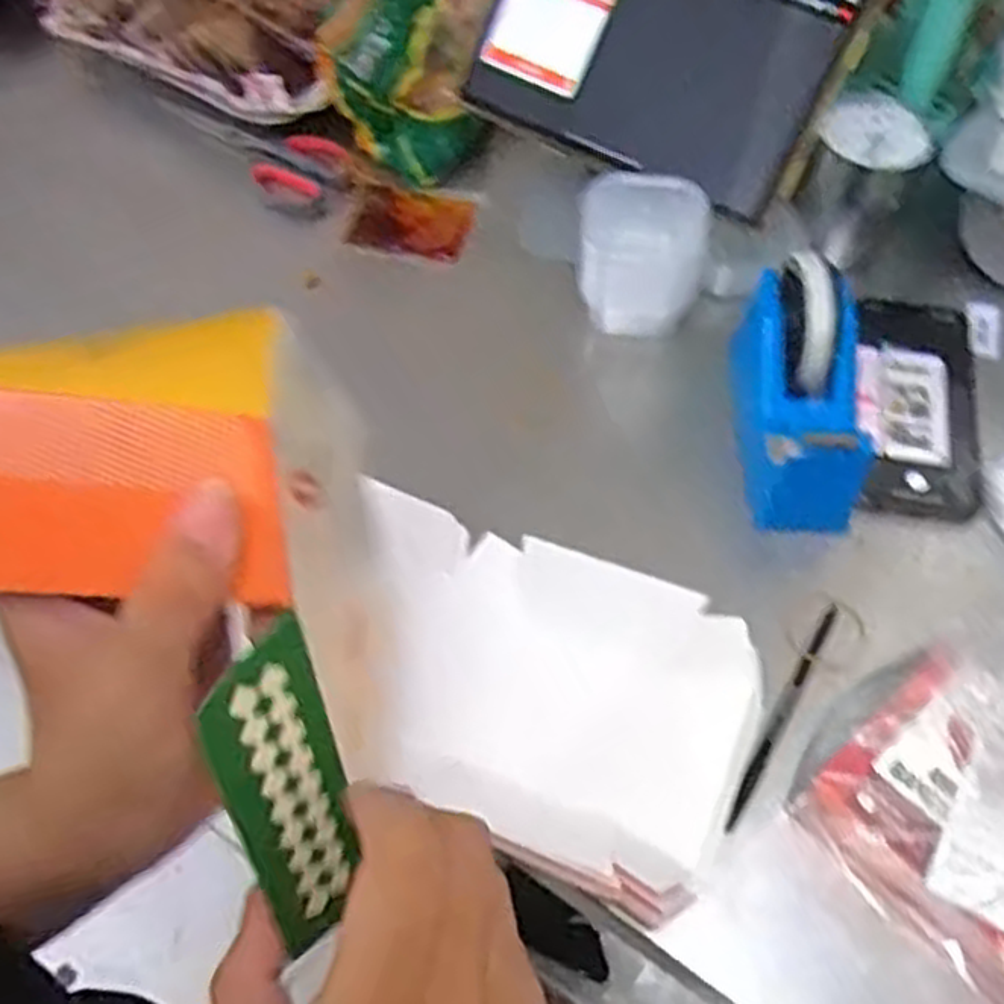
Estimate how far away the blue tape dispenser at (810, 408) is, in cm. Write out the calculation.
Edges: (793, 253), (828, 532)
Actual span parallel to the image plane: about 17.1 cm
Span in pixels = sqrt((828 - 793)^2 + (532 - 253)^2) = 281 px
Focal length: about 1050 px
Distance from the camera = focal length * actual span / span in pixels = 1050 * 17.1 / 281 = 63.9 cm
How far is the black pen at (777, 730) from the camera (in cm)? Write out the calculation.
Edges: (836, 605), (725, 828)
Actual span parallel to the image plane: about 13.7 cm
Span in pixels = sqrt((836 - 725)^2 + (828 - 605)^2) = 249 px
Distance from the camera = focal length * actual span / span in pixels = 1050 * 13.7 / 249 = 57.8 cm
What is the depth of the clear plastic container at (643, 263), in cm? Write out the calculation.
Edges: (641, 173), (641, 336)
Actual span parallel to the image plane: about 11.0 cm
Span in pixels = 336 - 173 = 163 px
Distance from the camera = focal length * actual span / span in pixels = 1050 * 11.0 / 163 = 70.9 cm
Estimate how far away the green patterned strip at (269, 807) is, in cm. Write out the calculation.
Edges: (243, 653), (328, 930)
Actual span parallel to the image plane: about 7.7 cm
Span in pixels = sqrt((328 - 243)^2 + (930 - 653)^2) = 290 px
Distance from the camera = focal length * actual span / span in pixels = 1050 * 7.7 / 290 = 27.9 cm
